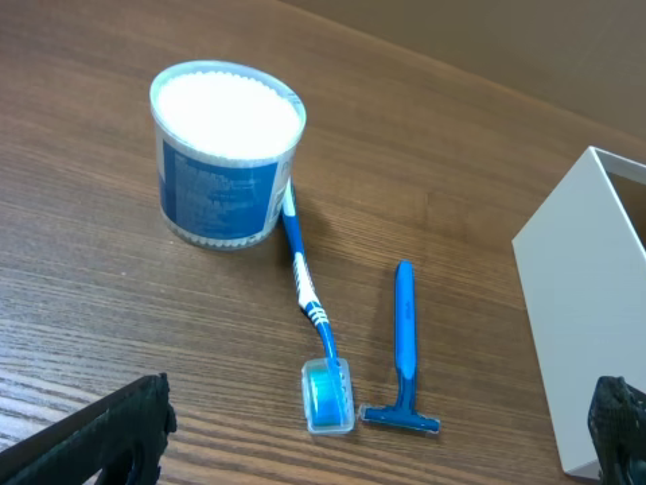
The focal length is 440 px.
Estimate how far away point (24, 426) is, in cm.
18.0
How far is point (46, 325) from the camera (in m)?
0.208
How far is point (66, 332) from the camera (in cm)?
20.8
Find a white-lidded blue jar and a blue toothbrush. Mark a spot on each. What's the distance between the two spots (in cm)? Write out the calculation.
White-lidded blue jar: pixel (228, 113), depth: about 23.2 cm
Blue toothbrush: pixel (326, 384), depth: about 22.6 cm
Difference across the image: about 15.2 cm
Depth difference = 23.2 - 22.6 = 0.6 cm
Straight-line distance = sqrt(difference across the image^2 + depth difference^2) = sqrt(15.2^2 + 0.6^2) = 15.2 cm
